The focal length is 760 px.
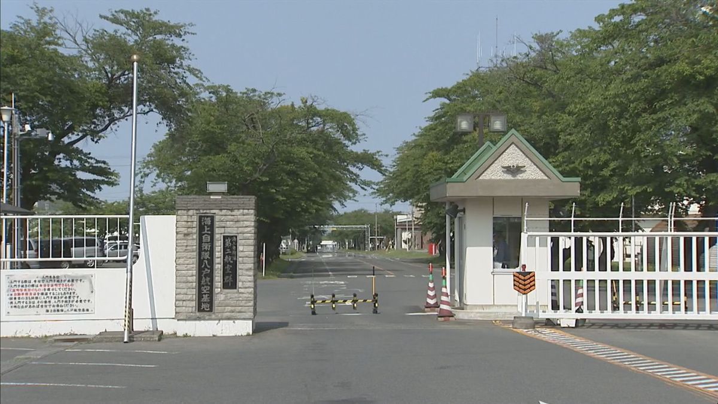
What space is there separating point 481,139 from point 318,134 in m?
24.1

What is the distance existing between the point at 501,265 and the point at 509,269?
0.66ft

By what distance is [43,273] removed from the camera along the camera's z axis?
1388cm

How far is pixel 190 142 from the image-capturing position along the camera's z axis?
41.2 m

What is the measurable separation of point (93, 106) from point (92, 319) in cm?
2185

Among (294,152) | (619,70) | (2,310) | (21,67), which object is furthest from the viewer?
(294,152)

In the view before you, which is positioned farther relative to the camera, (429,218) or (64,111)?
(429,218)

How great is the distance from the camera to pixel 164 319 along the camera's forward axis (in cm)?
1466

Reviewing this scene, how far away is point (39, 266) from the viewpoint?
15.4 meters

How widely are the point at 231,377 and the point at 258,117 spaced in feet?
108

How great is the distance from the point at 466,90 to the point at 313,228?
2575 centimetres

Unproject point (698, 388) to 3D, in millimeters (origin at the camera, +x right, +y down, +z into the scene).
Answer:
(4275, 2350, 9508)

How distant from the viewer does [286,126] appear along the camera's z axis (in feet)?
137

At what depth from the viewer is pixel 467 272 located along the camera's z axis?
18.0 metres

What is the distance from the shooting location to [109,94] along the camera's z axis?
35.1 meters

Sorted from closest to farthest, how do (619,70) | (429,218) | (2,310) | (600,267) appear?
(2,310)
(600,267)
(619,70)
(429,218)

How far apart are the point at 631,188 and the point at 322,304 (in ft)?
41.9

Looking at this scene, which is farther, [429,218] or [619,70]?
[429,218]

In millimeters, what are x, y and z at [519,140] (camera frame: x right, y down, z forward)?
(3773, -1447, 17734)

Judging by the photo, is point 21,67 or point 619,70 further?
point 619,70

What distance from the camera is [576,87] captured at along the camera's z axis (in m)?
32.5

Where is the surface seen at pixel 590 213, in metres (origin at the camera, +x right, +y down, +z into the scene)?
(11.05, 0.54, 36.09)

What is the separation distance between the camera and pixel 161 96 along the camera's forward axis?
35.3 meters
